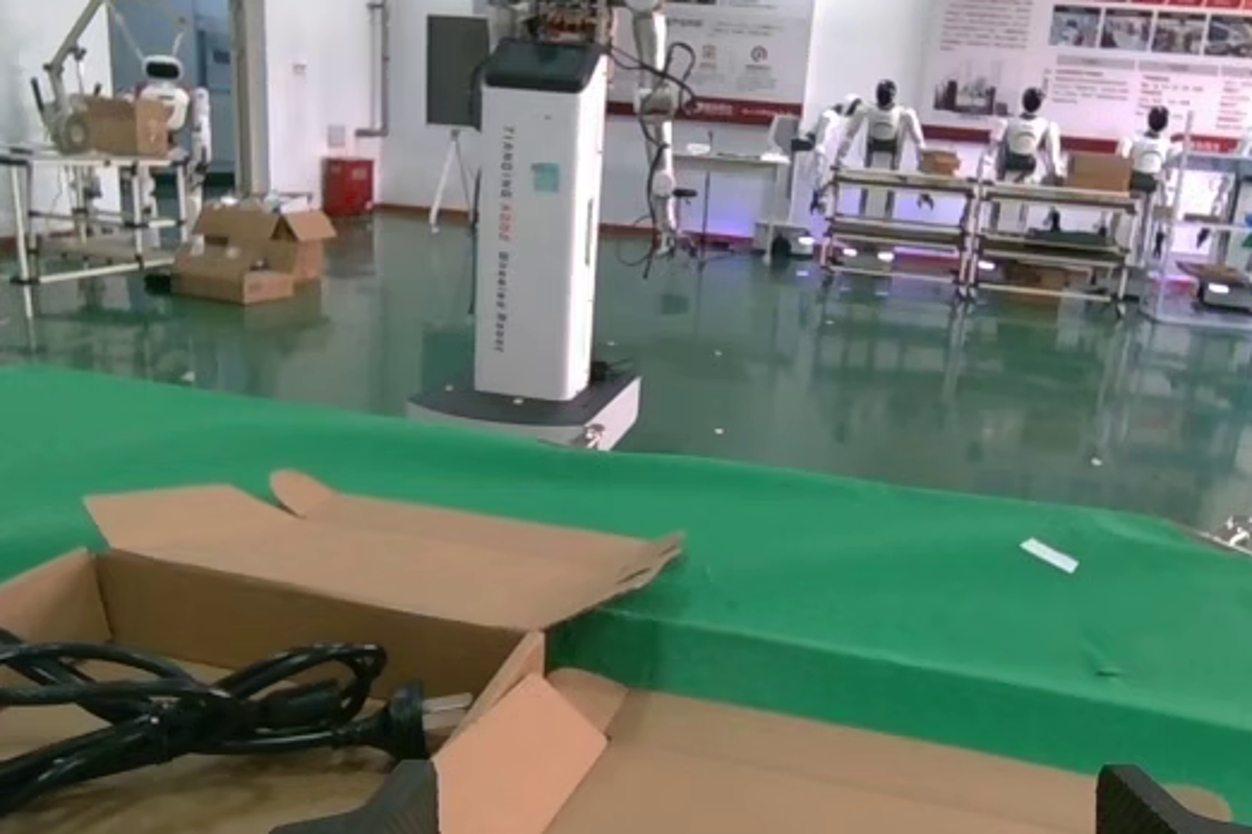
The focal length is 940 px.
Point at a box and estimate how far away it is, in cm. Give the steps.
Position in the image: (1092, 173)
Edge pixels: (1069, 169), (1131, 175)
Size in the image = sqrt((1131 - 1069)^2 + (175 - 169)^2) = 62 px
Physical size: about 35.6 cm
Depth = focal length * physical size / size in the image = 940 * 35.6 / 62 = 539.7 cm
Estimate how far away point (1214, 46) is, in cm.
596.0
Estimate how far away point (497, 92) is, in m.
2.440
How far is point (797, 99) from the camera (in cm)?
643.1
